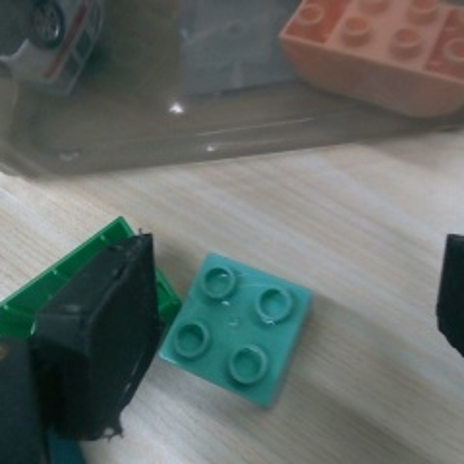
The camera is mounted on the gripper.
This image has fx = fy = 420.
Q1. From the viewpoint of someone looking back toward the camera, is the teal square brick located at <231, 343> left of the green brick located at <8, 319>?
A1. yes

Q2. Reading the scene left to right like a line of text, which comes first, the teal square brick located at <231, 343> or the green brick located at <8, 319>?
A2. the green brick

